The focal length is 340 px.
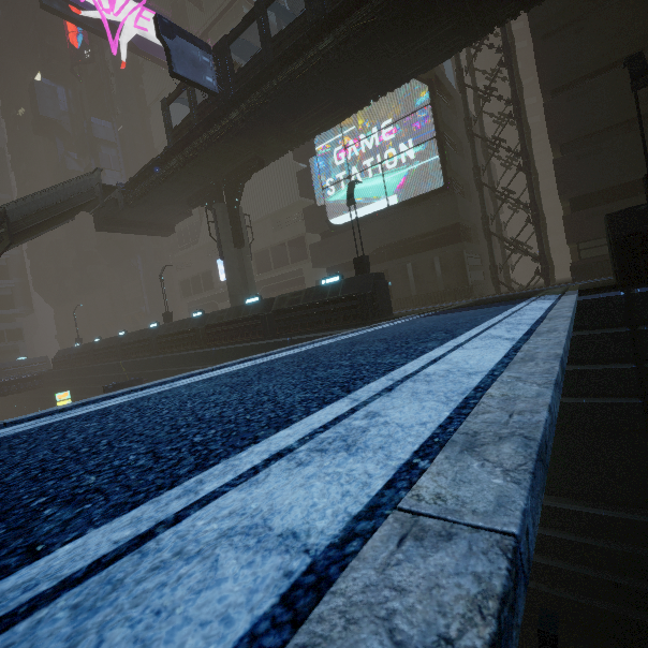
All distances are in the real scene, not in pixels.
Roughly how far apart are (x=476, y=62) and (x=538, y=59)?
2078 inches

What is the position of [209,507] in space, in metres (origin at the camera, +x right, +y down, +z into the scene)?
(-0.36, 0.57, 1.09)

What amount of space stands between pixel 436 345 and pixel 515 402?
2.28 m

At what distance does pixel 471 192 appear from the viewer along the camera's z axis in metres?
24.1

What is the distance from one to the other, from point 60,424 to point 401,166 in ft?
77.2

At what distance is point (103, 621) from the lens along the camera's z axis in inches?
27.8

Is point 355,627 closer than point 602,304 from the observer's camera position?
Yes

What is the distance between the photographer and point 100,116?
55.0 metres

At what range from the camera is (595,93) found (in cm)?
1636

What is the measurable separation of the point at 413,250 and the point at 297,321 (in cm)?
1218

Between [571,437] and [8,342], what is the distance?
90805 mm

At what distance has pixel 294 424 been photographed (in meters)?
1.80

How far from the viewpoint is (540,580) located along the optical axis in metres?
10.8

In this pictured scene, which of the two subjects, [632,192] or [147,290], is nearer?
[632,192]

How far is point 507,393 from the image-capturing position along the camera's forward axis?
63.0 inches

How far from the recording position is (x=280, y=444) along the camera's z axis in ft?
5.03

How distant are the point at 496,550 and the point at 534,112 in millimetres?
71358

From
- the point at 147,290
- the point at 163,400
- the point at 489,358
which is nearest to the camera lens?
the point at 489,358

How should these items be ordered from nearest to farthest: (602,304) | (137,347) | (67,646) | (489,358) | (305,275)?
(67,646) < (489,358) < (602,304) < (137,347) < (305,275)

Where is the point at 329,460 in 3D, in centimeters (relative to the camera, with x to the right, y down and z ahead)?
(2, 50, 127)

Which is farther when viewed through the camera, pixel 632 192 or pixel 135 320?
pixel 135 320

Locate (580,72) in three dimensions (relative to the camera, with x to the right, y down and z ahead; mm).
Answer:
(13210, -12944, 17215)

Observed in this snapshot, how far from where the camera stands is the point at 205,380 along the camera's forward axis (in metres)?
4.30
